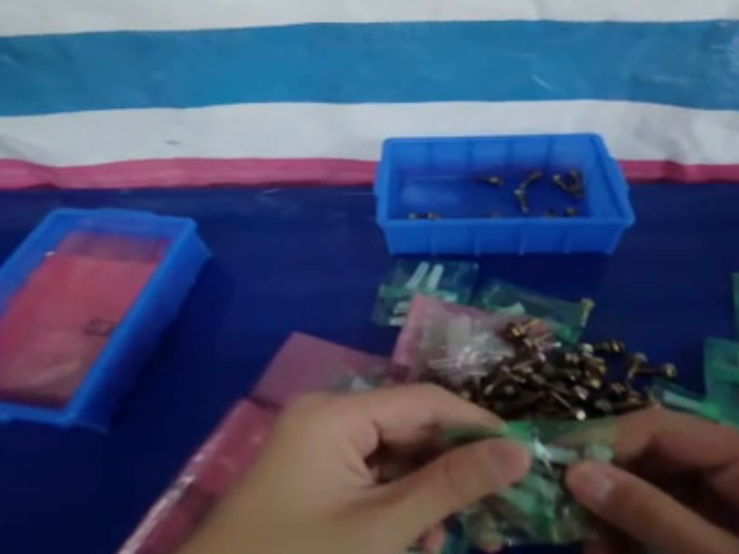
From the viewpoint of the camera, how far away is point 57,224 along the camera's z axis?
1.243 feet

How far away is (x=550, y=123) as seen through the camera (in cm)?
38.5

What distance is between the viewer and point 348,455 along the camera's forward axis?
23.3 centimetres

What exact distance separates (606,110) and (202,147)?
290 mm

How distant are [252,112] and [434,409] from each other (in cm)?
27.7

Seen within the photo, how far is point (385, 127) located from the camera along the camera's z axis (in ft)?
1.28

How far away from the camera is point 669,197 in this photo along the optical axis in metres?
0.43

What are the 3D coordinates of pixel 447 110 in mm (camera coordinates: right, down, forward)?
(54, -148, 380)

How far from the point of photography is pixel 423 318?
0.34 m

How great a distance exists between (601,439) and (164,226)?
0.897ft

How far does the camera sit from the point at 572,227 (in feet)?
1.14

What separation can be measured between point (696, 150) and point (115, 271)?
390 millimetres

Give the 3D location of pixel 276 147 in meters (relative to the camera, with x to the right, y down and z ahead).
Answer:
(-0.069, -0.123, 0.415)

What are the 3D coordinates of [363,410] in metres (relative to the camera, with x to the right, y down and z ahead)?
(-0.002, 0.060, 0.235)

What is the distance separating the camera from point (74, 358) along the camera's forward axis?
0.33m

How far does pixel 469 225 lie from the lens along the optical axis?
1.142 ft
